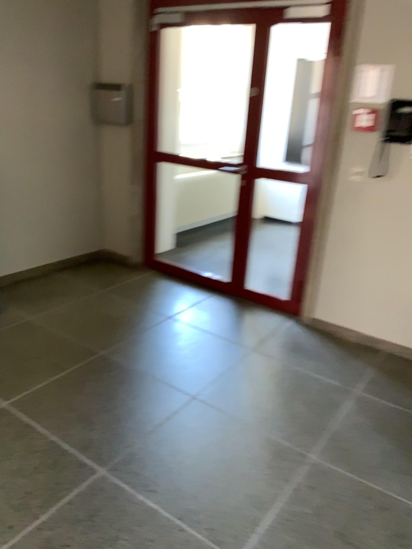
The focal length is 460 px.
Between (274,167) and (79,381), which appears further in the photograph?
(274,167)

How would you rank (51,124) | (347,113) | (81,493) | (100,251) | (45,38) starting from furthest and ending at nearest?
(100,251) > (51,124) > (45,38) > (347,113) > (81,493)

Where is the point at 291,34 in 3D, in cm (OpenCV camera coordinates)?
(58, -157, 309)

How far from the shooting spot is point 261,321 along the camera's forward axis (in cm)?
346

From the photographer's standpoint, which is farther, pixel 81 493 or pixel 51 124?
pixel 51 124

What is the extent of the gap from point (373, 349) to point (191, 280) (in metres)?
1.67

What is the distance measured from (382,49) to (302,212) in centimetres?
112

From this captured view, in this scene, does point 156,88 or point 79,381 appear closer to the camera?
point 79,381

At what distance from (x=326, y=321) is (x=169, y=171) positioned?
82.3 inches

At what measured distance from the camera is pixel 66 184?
4090 mm

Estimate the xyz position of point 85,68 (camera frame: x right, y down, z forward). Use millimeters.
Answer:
(-1034, -1733, 3986)

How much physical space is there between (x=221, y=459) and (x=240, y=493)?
21cm

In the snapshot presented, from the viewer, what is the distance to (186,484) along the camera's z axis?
195cm

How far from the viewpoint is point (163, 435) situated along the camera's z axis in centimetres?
222

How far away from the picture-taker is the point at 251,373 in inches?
110

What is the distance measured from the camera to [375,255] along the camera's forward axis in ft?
10.1

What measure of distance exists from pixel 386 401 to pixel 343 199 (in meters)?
1.34

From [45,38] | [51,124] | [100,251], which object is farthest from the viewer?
[100,251]

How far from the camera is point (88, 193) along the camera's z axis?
4.36 m

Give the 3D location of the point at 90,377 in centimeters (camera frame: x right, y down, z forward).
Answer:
(-66, 62, 263)

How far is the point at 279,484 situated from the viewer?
1.98 m

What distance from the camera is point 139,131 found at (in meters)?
4.12

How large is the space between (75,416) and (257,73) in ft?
8.46
